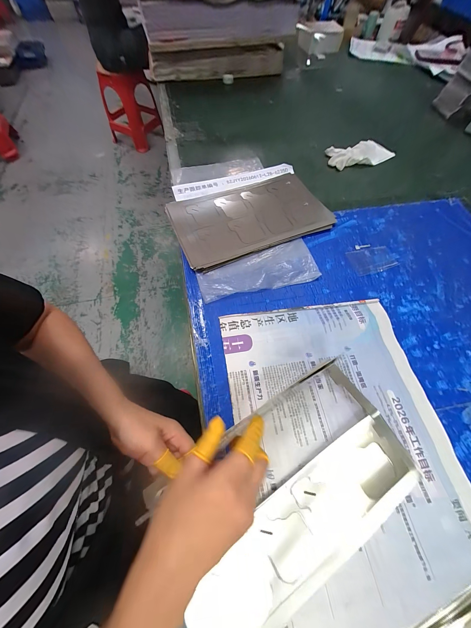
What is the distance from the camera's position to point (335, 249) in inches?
17.34

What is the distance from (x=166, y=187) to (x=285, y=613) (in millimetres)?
2070

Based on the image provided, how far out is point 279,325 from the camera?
1.189ft

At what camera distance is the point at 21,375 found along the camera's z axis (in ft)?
0.621

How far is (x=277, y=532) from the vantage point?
0.827ft

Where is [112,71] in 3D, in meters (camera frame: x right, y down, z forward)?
(-0.804, -1.587, 1.475)

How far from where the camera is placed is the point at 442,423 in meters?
0.309

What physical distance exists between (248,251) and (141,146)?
2.122 meters

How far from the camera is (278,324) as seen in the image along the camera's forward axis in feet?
1.194

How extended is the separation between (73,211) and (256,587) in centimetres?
194.2

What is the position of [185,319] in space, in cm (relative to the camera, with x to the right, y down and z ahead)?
(-27.2, 3.1, 121.1)

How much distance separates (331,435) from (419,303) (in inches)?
10.96

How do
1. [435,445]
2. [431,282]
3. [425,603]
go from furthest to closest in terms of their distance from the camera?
[431,282]
[435,445]
[425,603]

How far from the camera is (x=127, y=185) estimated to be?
66.80 inches

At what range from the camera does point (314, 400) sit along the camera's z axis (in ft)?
1.037

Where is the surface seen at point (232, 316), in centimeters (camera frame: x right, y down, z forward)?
(-0.4, 0.4, 36.9)

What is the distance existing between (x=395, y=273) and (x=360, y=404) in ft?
0.839

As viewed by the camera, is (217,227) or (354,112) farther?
(354,112)

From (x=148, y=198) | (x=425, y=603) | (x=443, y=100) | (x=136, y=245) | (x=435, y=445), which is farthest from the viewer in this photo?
(x=148, y=198)

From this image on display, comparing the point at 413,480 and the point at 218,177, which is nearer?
the point at 413,480

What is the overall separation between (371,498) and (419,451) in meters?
0.089

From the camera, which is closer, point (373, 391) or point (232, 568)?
point (232, 568)

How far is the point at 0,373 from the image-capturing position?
0.177m
